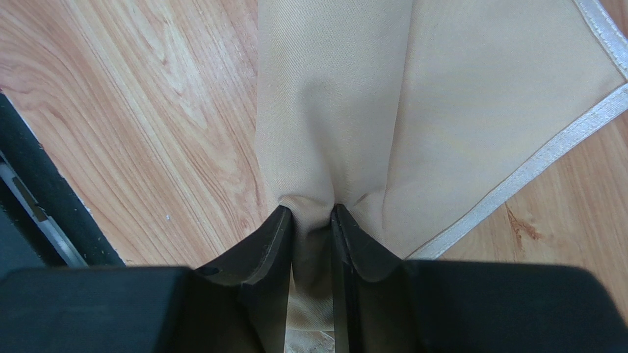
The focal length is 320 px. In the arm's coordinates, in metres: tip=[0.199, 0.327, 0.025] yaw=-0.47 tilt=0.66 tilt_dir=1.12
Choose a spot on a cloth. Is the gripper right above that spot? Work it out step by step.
Cloth: at (419, 91)
Spot straight below the gripper: (308, 211)
Offset right in the picture ≈ 0.052 m
Offset up in the picture ≈ 0.055 m
Picture right, in the arm's axes = (cos(yaw), sin(yaw)) = (cos(-0.47), sin(-0.47)) = (0.892, -0.453)
Picture up, in the arm's axes = (-sin(yaw), cos(yaw)) = (0.453, 0.892)
Move = offset right · picture right + offset up · picture up = 0.052 · (0.892, -0.453) + 0.055 · (0.453, 0.892) = (0.071, 0.026) m
Target = tip + move = (0.199, 0.327) + (0.071, 0.026) = (0.270, 0.353) m
Distance to move = √(0.071² + 0.026²) = 0.076 m
Lined up (within 0.02 m)? 0.076 ≥ 0.02, so no
